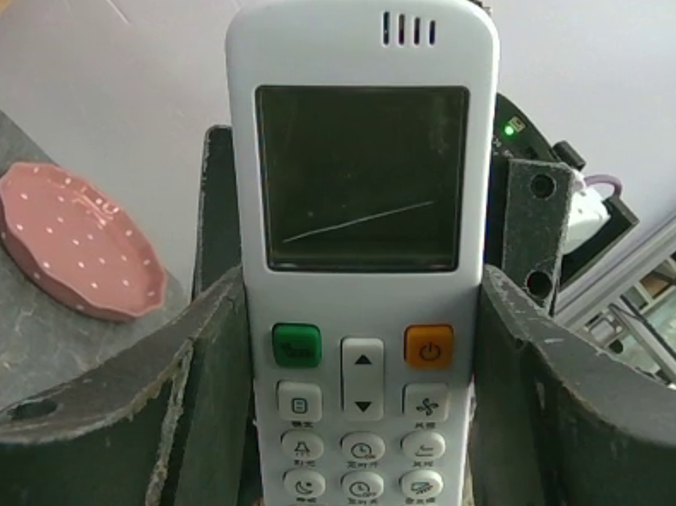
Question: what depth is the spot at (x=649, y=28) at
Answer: 76.6 cm

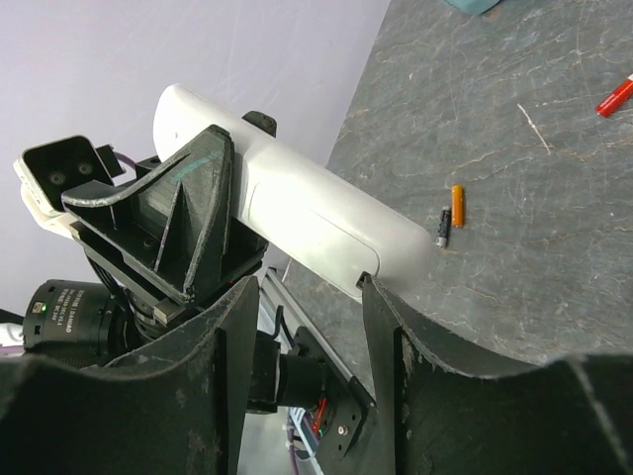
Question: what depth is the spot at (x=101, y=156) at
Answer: 25.9 cm

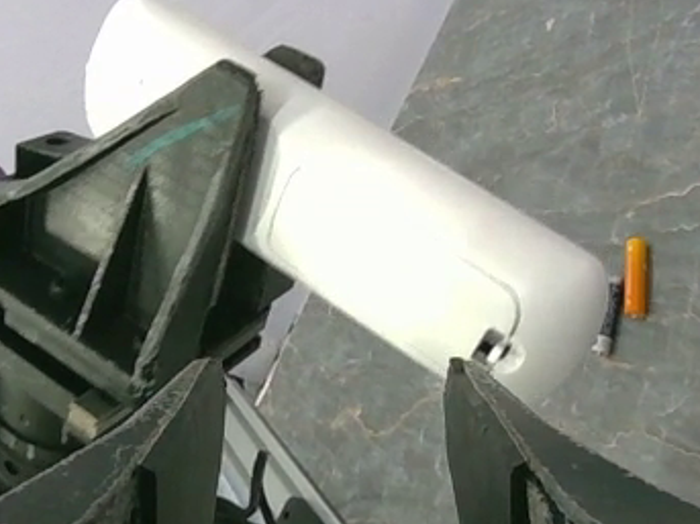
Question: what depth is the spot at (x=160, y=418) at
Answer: 11.3 cm

